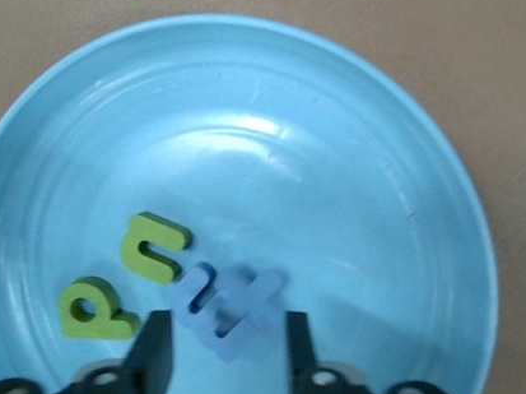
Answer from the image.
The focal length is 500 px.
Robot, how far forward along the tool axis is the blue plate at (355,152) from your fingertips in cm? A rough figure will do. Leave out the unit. 2
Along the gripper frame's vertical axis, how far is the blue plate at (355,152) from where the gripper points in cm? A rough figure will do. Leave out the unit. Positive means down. -7
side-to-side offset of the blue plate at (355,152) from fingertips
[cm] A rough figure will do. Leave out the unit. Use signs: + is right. 5
